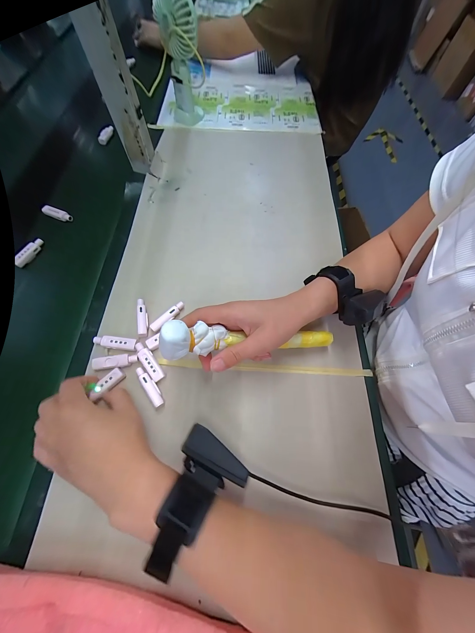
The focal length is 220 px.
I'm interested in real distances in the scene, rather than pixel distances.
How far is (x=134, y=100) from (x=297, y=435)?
550 millimetres

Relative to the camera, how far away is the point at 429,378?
254 mm

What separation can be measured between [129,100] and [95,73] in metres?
0.046

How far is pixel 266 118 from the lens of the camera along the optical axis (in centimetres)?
56.3

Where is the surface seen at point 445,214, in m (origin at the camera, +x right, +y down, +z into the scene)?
(0.208, -0.103, 0.223)

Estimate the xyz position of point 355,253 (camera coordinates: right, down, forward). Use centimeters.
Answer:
(17.9, -9.6, 33.8)

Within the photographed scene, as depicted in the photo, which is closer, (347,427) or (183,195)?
(347,427)

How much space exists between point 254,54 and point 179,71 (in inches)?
12.62

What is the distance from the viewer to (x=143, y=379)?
0.280 meters

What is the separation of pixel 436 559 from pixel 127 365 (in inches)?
33.76

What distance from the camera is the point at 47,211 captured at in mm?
409

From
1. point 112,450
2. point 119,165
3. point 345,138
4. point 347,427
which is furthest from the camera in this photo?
point 345,138

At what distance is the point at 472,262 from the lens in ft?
0.590

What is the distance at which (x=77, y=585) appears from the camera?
0.194m

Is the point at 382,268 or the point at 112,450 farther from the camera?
the point at 382,268

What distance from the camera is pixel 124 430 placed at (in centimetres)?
21.0

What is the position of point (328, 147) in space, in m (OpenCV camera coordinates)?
(0.309, -0.571, 0.752)

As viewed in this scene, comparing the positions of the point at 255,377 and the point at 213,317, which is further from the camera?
the point at 255,377

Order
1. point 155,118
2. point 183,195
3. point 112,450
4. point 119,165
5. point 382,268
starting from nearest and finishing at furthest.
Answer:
point 112,450, point 382,268, point 183,195, point 119,165, point 155,118

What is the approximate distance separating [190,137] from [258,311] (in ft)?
1.629

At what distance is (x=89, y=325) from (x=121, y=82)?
0.356 meters

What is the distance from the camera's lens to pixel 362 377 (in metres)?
0.298

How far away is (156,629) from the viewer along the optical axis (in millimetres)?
182
